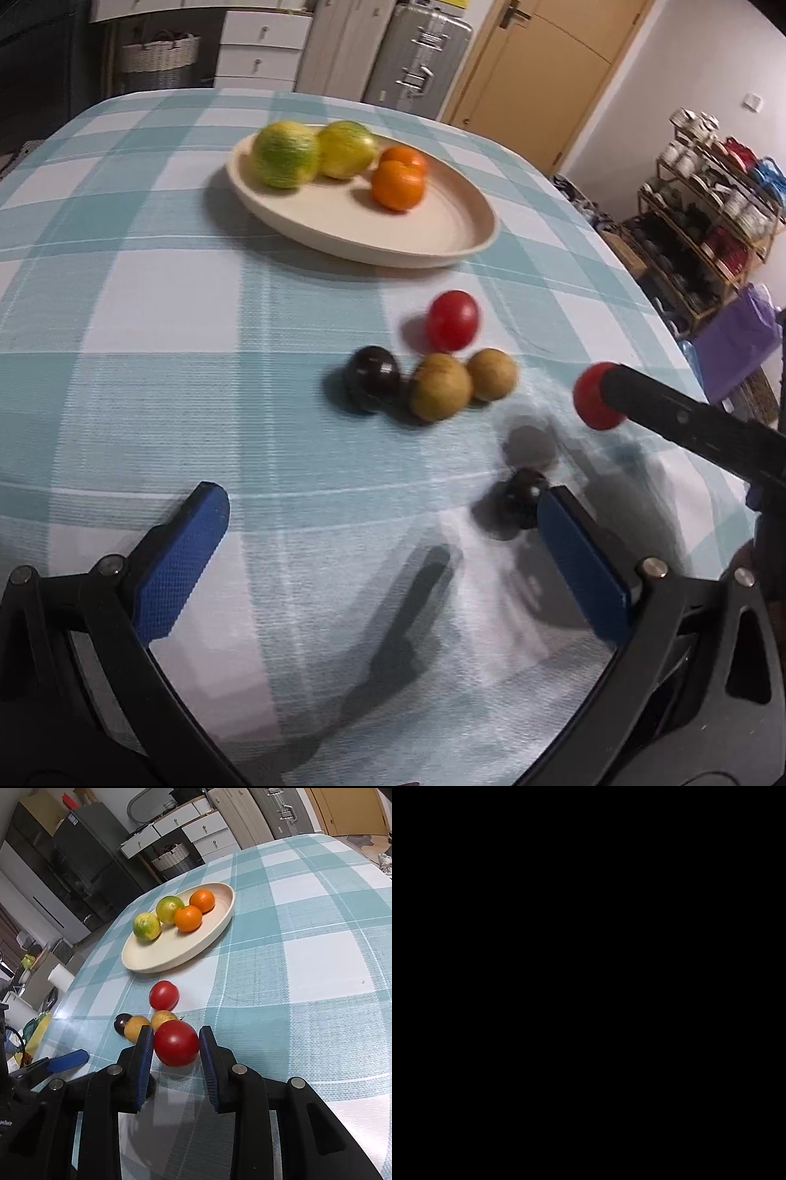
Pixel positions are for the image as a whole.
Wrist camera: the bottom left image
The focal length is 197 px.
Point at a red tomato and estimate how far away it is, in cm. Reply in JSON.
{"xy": [176, 1043], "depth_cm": 10.7}
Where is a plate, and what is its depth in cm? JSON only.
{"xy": [166, 962], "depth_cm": 22.0}
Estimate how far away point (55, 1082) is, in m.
0.062
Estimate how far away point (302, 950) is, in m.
0.152
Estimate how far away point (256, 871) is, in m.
0.300
